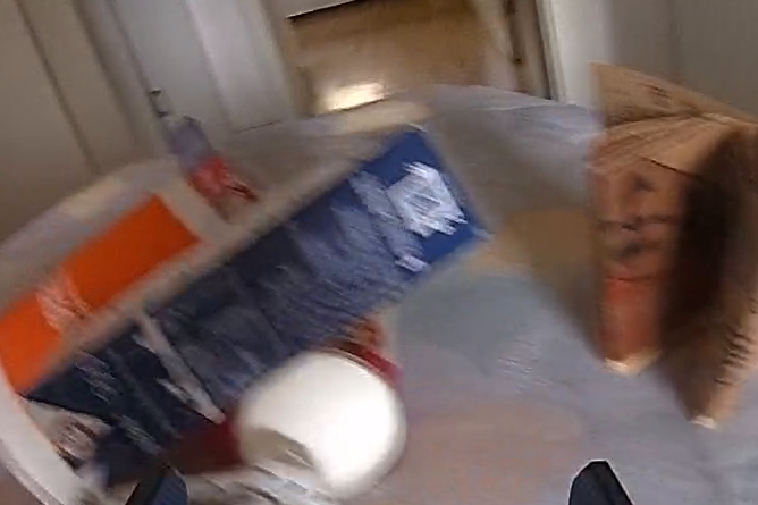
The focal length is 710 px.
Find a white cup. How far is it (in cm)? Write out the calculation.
Position in the image: (328, 428)
Endpoints: (306, 464), (349, 353)
Size in pixels = √((349 − 306)² + (464 − 353)²) = 119 px
True size ≈ 3.6 cm
Distance = focal length × true size / size in pixels = 710 × 3.6 / 119 = 21.5 cm
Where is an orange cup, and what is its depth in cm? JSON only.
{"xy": [93, 284], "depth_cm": 24.1}
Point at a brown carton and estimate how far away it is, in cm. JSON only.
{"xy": [682, 250], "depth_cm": 18.8}
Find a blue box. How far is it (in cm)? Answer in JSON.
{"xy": [270, 293], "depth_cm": 18.6}
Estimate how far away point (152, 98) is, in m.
2.351
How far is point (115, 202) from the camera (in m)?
0.418
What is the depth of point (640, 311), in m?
0.205
